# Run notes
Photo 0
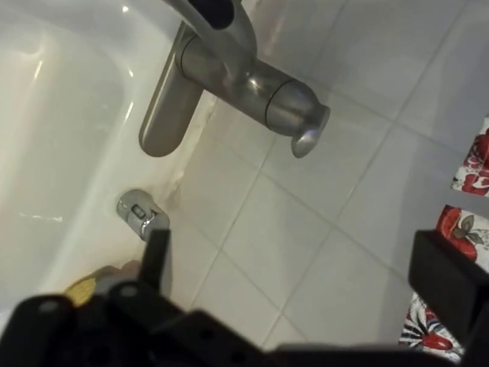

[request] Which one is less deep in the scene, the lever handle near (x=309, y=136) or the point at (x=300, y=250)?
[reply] lever handle near (x=309, y=136)
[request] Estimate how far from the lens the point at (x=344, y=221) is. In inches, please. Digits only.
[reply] 17.5
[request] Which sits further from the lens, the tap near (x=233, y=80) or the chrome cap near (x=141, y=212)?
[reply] chrome cap
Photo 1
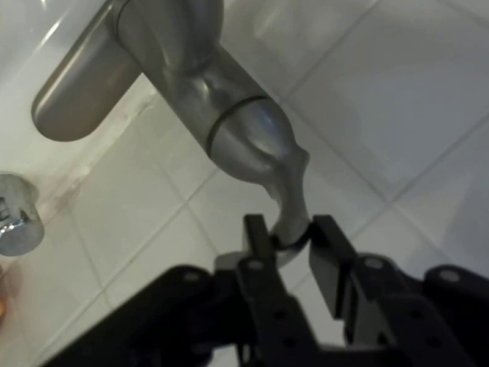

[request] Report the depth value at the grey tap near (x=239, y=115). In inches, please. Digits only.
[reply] 9.8
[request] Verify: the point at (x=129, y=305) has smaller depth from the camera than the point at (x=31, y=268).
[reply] yes
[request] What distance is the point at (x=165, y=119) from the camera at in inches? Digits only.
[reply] 15.9
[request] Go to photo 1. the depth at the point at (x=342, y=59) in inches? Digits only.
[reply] 12.5
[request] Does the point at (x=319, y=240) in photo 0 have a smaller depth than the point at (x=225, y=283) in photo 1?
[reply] no
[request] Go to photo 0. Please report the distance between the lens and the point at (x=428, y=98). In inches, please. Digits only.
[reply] 15.7
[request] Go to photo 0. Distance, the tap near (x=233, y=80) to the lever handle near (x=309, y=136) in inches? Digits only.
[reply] 3.2
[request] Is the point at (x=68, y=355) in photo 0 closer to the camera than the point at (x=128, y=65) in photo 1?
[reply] yes
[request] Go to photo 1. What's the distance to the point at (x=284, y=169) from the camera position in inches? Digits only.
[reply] 9.4
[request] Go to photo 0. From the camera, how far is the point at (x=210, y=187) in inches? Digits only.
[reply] 22.4
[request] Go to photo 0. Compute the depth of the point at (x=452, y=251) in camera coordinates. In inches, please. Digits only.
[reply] 5.6
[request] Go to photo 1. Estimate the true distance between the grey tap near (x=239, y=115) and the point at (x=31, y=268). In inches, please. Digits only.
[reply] 12.7
